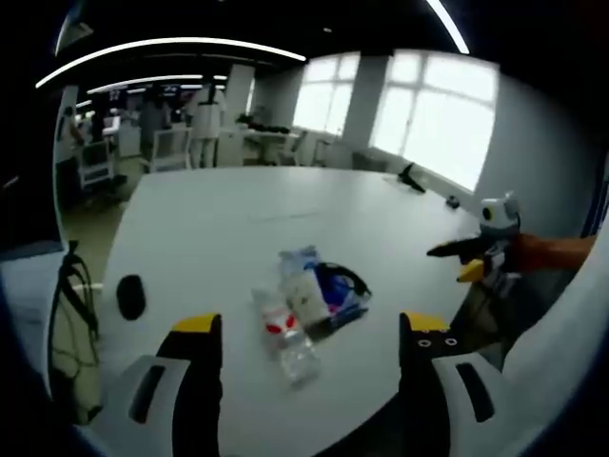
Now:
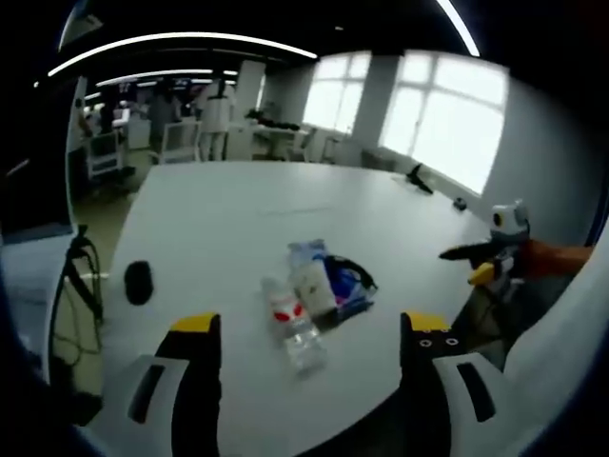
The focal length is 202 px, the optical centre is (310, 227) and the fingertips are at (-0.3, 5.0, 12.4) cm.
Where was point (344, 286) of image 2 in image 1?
[338, 294]
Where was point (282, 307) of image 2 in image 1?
[273, 319]
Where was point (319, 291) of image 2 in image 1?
[311, 302]
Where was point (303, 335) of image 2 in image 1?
[296, 346]
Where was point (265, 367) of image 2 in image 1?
[259, 378]
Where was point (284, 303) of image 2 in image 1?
[275, 315]
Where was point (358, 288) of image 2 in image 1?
[351, 296]
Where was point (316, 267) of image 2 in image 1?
[307, 277]
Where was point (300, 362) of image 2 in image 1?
[293, 373]
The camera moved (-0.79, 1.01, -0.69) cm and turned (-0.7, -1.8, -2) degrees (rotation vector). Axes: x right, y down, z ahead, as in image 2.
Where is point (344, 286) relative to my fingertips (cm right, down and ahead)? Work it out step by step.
Same point in image 1: (338, 294)
Lens distortion: small
Without the rotation = (338, 294) rotated by (0.7, 1.8, 2) degrees = (342, 293)
Disparity in y = 293 - 286 = 7 px, too small to triangulate
Depth ≈ 37.3 cm
Right of the camera ≈ 6.5 cm
Down from the camera ≈ 11.2 cm
Offset = (right, down, depth) - fingertips = (6.5, 11.2, 37.3) - (-0.3, 5.0, 12.4) = (6.8, 6.2, 24.9) cm
Would closing now pinch that exact spot? no
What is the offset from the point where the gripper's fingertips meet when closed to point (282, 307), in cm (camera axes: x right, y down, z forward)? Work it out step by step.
Same point in image 1: (273, 319)
Lens distortion: small
Without the rotation = (273, 319) rotated by (0.7, 1.8, 2) degrees = (277, 314)
Disparity in y = 314 - 307 = 7 px, too small to triangulate
Depth ≈ 28.7 cm
Right of the camera ≈ -4.4 cm
Down from the camera ≈ 12.0 cm
Offset = (right, down, depth) - fingertips = (-4.4, 12.0, 28.7) - (-0.3, 5.0, 12.4) = (-4.1, 7.0, 16.3) cm
Would closing now pinch that exact spot? no
